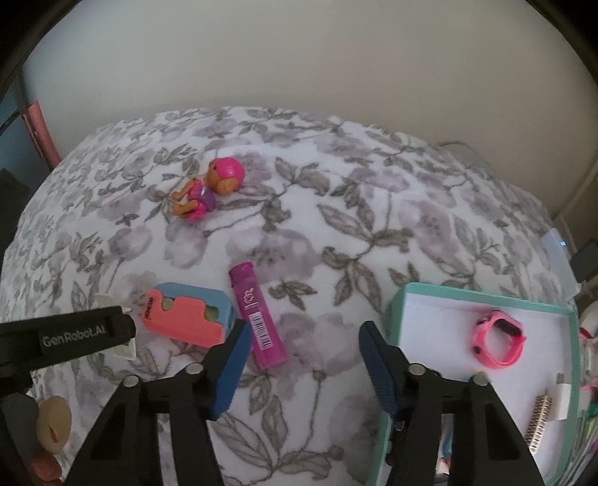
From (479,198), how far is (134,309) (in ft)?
1.406

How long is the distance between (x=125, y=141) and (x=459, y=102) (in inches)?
25.41

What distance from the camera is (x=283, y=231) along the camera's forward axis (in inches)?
8.03

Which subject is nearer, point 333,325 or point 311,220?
point 333,325

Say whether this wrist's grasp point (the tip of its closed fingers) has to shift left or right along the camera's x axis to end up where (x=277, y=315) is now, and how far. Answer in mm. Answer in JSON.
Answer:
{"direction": "left", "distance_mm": 20}

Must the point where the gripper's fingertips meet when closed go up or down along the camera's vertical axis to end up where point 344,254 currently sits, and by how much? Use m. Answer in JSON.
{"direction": "up", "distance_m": 0.045}

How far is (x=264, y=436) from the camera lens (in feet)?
0.398

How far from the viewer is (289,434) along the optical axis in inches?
4.83

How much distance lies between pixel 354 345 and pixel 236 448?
0.114 meters

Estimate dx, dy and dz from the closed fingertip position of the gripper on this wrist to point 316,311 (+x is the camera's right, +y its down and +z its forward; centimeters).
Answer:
(0.8, -0.1, 3.9)

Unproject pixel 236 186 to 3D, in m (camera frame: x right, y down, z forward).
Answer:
(-0.067, -0.077, 0.216)

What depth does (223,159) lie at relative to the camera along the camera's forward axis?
20.4 cm

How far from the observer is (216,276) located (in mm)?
180

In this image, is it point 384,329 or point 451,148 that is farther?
point 451,148

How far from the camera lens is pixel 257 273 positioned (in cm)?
18.3

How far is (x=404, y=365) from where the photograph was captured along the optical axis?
7.0 cm

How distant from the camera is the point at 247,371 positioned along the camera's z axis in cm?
14.5

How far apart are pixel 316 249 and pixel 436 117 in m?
0.343

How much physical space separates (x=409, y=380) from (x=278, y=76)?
0.459 metres

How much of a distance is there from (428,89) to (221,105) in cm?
39.7

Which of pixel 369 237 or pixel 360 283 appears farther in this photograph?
pixel 369 237

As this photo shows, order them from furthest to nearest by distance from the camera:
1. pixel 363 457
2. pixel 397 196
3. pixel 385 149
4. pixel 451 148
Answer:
pixel 451 148 > pixel 385 149 > pixel 397 196 > pixel 363 457

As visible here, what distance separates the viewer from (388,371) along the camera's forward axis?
69 mm

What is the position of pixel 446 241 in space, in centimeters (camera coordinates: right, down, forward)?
(14.9, -2.3, 20.5)

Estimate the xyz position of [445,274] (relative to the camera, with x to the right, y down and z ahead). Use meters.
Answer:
(0.133, 0.011, 0.186)

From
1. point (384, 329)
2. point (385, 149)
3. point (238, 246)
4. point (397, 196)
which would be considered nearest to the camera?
point (384, 329)

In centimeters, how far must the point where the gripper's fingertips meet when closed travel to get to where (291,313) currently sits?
3.9
